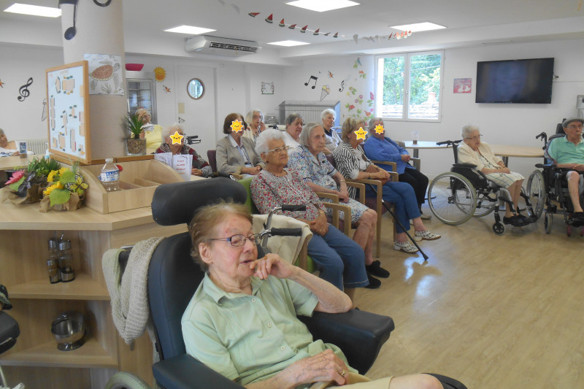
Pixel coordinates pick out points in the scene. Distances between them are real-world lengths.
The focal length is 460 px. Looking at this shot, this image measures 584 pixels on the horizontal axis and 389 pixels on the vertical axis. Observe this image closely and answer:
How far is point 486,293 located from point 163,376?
8.60 ft

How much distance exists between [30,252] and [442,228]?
12.9 ft

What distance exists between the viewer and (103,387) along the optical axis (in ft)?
7.59

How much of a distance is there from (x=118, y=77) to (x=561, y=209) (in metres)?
4.34

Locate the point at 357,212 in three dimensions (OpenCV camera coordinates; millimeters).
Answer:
(500, 140, 3555)

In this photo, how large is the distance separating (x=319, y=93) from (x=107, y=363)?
789 centimetres

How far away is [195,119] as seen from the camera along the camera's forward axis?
8.70 metres

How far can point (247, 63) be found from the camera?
30.3 feet

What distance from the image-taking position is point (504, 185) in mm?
4766

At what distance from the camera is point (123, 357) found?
6.89ft

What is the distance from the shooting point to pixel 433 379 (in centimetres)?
132

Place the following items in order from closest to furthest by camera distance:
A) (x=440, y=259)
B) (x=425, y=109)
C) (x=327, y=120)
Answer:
(x=440, y=259), (x=327, y=120), (x=425, y=109)

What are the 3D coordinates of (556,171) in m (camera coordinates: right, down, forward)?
(2.65, -0.23, 4.65)

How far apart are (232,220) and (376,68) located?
7614mm

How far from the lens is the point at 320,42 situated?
8.23 m

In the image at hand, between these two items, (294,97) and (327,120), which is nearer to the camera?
(327,120)

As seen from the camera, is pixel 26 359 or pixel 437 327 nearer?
pixel 26 359

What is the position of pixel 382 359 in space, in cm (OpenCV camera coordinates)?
(48, 87, 245)

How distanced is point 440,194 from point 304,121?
4087mm

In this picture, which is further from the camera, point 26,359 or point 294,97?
point 294,97

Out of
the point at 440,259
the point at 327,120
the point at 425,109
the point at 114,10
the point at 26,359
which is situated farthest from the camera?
the point at 425,109

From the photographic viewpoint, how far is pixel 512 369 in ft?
7.67

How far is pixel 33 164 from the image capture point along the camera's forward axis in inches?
95.1
